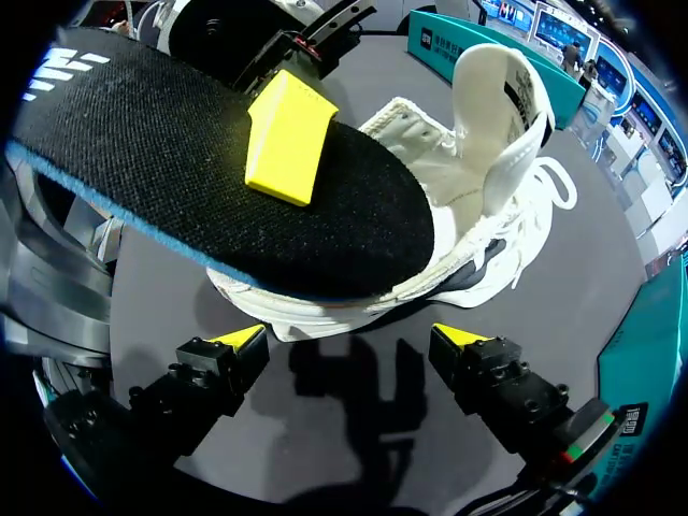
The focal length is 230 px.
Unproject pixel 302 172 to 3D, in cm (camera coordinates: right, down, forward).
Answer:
(-1.3, -2.1, 6.0)

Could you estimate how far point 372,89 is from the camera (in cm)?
32.3

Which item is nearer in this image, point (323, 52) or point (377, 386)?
point (323, 52)

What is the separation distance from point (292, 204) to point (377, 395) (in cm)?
15.3

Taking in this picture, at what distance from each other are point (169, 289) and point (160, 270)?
0.032m

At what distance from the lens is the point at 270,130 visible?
5.3cm

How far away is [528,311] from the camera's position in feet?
0.533

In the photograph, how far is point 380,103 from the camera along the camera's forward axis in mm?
300

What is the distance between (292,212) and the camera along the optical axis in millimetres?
61

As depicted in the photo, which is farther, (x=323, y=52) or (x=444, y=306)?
(x=444, y=306)

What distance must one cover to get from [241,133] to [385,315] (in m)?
0.157

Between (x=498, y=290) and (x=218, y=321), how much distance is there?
0.789ft

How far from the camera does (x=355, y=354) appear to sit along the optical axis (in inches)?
6.30

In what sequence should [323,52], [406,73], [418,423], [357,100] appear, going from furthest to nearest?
[406,73] → [357,100] → [418,423] → [323,52]

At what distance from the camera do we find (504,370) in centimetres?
5.8

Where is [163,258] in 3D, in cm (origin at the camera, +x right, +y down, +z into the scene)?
(-21.5, 1.3, 20.0)

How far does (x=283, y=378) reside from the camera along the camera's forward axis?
0.499 ft

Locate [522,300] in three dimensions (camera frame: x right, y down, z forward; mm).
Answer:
(166, 51, 167)

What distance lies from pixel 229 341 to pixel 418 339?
0.136 meters

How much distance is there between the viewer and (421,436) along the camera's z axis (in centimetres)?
12.6

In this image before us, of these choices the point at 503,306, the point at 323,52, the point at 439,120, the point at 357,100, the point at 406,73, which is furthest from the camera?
the point at 406,73

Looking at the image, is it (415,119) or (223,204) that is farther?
(415,119)

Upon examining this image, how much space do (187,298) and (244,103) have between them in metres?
0.200
